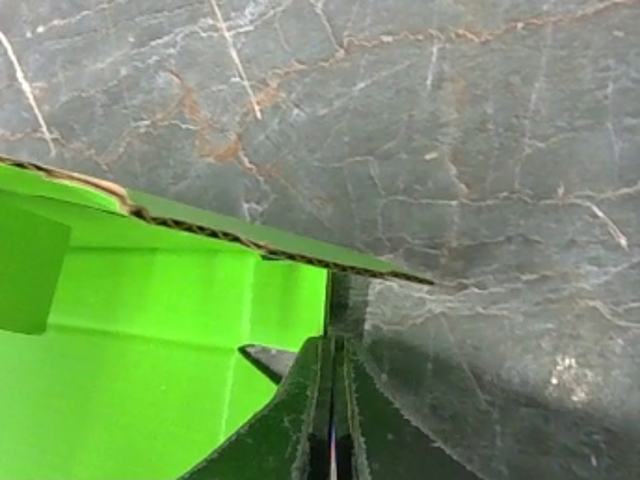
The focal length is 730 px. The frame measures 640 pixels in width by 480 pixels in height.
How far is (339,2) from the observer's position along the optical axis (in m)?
0.18

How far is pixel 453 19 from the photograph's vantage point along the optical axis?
6.17 inches

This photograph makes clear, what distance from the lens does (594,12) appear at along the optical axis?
0.14 meters

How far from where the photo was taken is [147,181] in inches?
8.22

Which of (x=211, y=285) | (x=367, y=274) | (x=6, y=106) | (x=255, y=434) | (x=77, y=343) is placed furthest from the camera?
(x=6, y=106)

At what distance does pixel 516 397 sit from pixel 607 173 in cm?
4.4

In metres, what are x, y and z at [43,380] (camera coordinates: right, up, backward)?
(-0.083, -0.042, -0.218)

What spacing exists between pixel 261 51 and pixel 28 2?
0.403 feet

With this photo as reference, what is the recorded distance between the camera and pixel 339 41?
17.5cm

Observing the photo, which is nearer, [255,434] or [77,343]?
[255,434]

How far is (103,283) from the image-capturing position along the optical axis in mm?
209

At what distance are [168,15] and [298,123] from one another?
0.07 m

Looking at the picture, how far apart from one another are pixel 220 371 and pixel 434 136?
7.6 cm

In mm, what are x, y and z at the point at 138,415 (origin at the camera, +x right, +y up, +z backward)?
(-48, -46, -191)

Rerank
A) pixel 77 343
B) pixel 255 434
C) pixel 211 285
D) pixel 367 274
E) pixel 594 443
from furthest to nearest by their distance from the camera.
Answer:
1. pixel 77 343
2. pixel 211 285
3. pixel 367 274
4. pixel 594 443
5. pixel 255 434

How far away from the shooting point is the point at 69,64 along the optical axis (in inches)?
9.58

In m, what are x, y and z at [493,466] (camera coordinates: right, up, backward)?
(0.033, -0.043, -0.134)

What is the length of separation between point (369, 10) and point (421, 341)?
7.8cm

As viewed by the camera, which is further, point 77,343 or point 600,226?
point 77,343

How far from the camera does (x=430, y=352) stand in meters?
0.15

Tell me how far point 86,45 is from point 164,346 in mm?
109

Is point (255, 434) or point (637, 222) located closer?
point (255, 434)

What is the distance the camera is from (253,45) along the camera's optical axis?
19.2 centimetres
